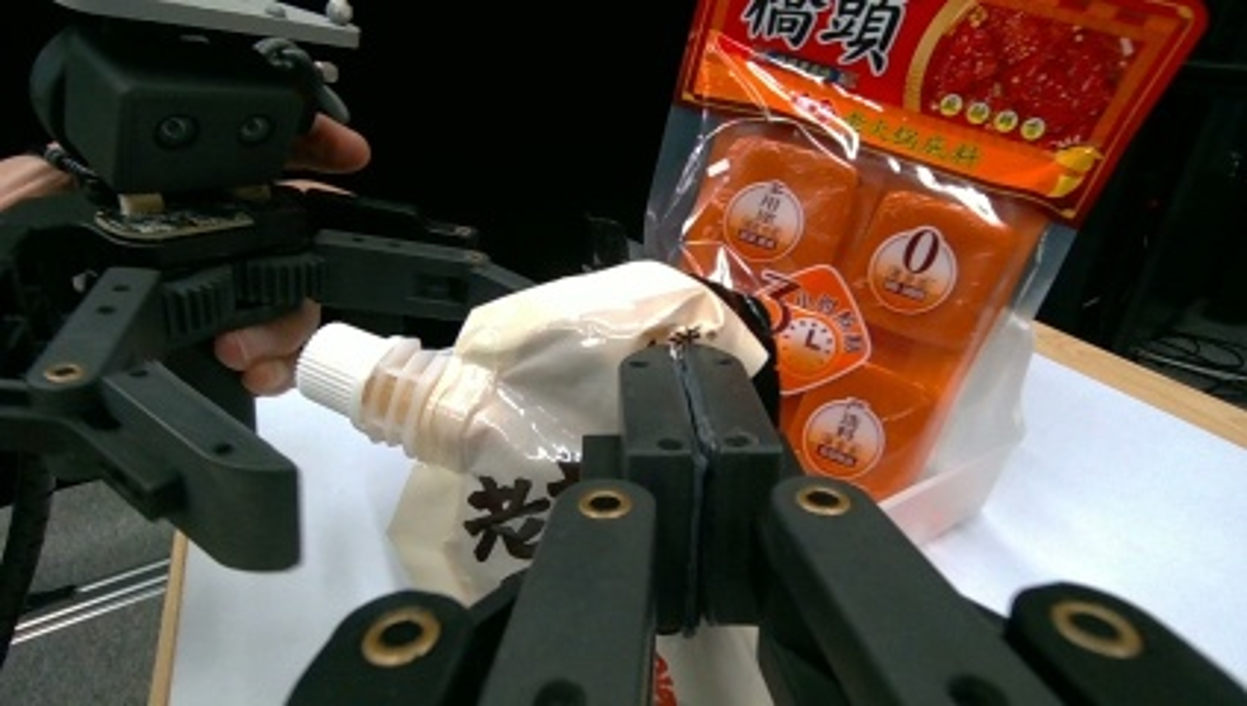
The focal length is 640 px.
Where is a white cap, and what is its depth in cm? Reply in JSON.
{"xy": [345, 351], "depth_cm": 11.5}
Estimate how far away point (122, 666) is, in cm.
103.2
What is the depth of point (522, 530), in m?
0.104
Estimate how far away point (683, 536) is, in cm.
7.9
